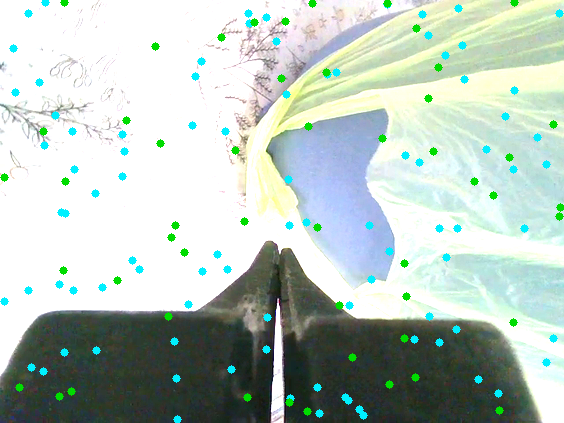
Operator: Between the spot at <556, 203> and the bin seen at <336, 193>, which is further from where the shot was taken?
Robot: the bin seen at <336, 193>
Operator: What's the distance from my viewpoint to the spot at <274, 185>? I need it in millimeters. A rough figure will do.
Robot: around 214 millimeters
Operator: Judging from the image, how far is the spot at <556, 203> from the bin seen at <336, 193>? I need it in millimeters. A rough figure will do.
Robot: around 95 millimeters
